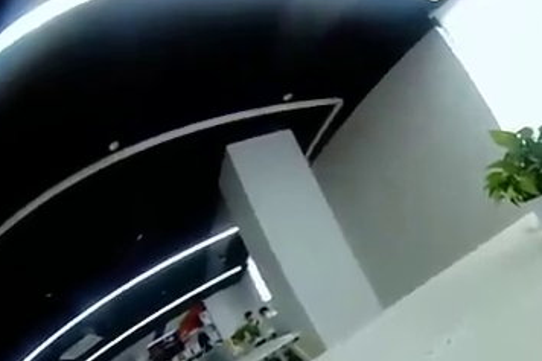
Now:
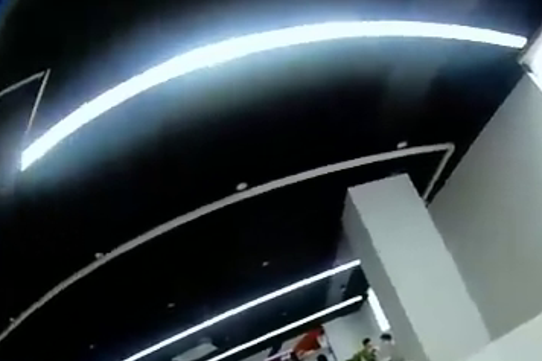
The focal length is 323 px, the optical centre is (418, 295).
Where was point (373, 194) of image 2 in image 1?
[253, 152]
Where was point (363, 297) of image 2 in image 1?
[242, 267]
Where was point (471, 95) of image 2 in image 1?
[370, 46]
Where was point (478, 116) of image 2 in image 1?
[374, 70]
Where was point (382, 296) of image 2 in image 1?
[263, 264]
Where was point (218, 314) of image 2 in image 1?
[98, 299]
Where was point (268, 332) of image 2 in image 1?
[150, 314]
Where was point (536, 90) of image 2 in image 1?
[443, 46]
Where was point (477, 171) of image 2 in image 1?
[366, 127]
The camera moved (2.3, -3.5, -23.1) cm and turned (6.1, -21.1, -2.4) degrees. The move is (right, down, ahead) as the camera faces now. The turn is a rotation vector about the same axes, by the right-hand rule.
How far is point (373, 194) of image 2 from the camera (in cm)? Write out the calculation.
Same point in image 1: (253, 152)
Lens distortion: too large to triangulate
Depth by eye: about 375.3 cm
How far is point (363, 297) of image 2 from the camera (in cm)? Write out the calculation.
Same point in image 1: (242, 267)
Lens distortion: too large to triangulate
Depth by eye: about 563.2 cm
